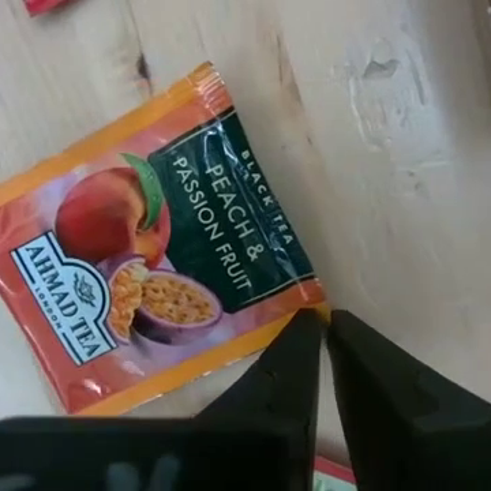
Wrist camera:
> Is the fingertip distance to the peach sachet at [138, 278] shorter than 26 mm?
No
